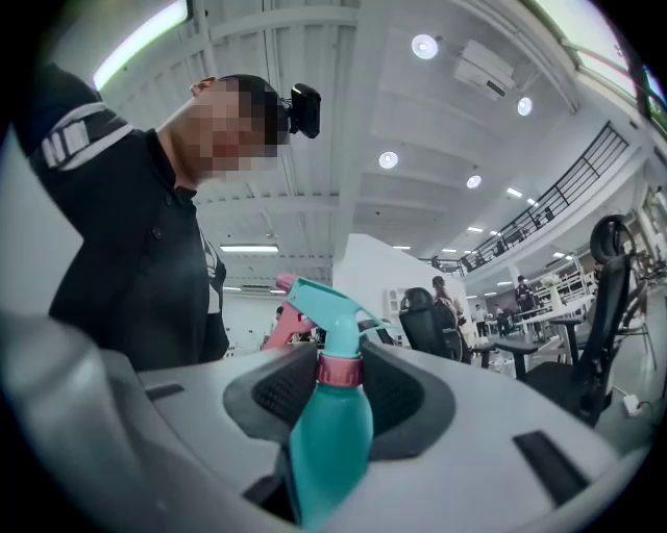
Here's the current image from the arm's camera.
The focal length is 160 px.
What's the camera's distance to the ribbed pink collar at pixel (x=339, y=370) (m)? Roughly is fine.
0.09 metres
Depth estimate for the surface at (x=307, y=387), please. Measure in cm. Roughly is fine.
9 centimetres
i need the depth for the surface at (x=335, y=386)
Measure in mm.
89 millimetres
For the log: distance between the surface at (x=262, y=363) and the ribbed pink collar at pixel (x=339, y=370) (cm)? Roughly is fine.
5 centimetres
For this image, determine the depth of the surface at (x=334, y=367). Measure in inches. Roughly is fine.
4 inches
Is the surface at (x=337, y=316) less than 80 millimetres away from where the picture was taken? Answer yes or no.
No
